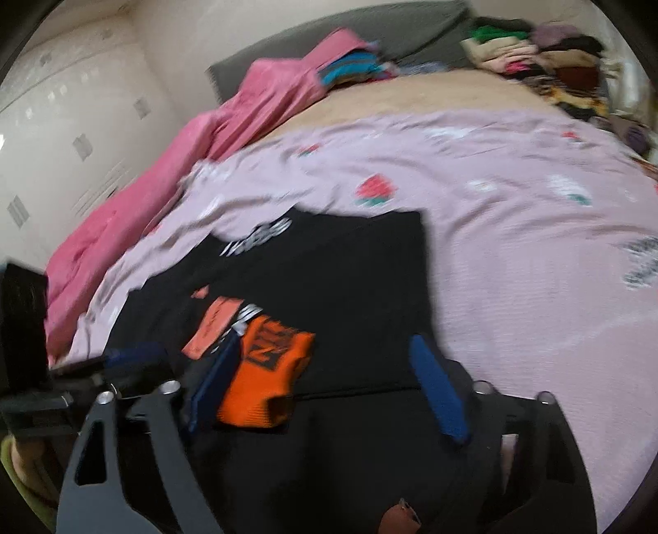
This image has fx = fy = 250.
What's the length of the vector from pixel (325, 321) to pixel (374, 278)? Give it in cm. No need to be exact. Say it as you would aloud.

five centimetres

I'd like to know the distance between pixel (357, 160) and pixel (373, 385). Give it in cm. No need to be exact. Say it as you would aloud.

thirty-five centimetres

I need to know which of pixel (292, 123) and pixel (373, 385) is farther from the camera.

pixel (292, 123)

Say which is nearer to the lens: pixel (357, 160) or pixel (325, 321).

pixel (325, 321)

